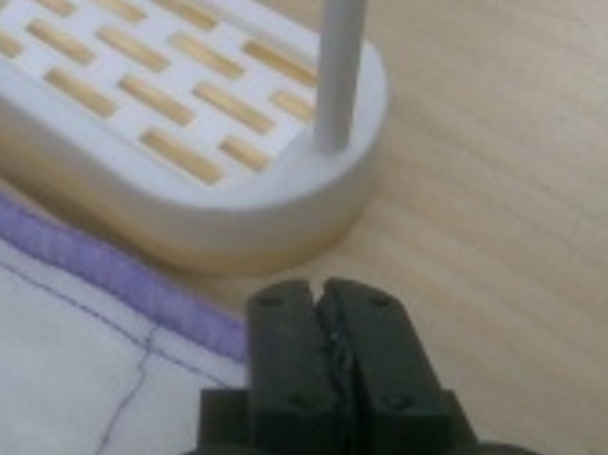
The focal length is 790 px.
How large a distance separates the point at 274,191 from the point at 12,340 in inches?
2.47

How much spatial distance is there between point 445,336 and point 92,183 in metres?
0.082

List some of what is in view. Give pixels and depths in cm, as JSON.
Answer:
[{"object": "rack", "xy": [92, 56], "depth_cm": 19.3}]

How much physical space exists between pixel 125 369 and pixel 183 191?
3.8 centimetres

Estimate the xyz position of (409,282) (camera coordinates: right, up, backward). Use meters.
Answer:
(0.023, -0.012, -0.175)

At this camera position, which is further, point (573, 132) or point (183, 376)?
point (573, 132)

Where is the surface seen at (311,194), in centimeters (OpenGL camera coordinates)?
(0.1, 0.6, -15.7)

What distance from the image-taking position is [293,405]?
79mm

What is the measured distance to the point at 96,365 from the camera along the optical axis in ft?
0.514

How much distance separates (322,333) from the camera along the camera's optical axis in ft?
0.315

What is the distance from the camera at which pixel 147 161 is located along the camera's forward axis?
16.0cm

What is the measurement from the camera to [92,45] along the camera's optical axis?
19.5 centimetres

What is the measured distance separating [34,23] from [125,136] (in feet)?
0.150

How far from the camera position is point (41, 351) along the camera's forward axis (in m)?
0.158

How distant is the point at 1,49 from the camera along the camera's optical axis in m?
0.193

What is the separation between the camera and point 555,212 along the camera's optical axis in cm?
18.8

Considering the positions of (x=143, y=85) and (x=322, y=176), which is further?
(x=143, y=85)

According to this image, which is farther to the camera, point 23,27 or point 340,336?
point 23,27
